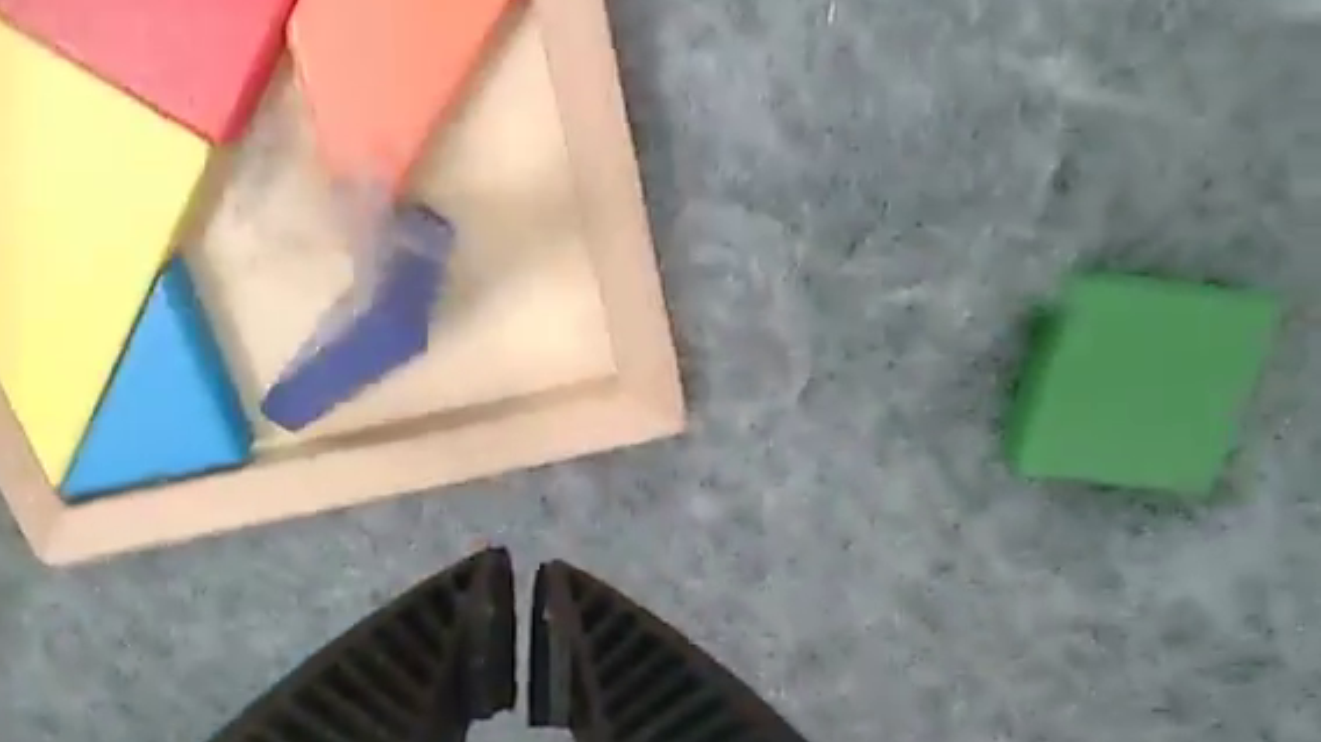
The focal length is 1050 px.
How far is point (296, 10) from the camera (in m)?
0.16
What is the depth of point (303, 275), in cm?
18.3
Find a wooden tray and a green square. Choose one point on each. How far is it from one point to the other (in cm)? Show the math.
Wooden tray: at (605, 212), depth: about 17.3 cm
Green square: at (1136, 382), depth: about 18.0 cm
Gap across the image: about 9.4 cm
Depth gap = 18.0 - 17.3 = 0.7 cm
Total distance = sqrt(gap across the image^2 + depth gap^2) = sqrt(9.4^2 + 0.7^2) = 9.4 cm
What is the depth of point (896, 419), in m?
0.19
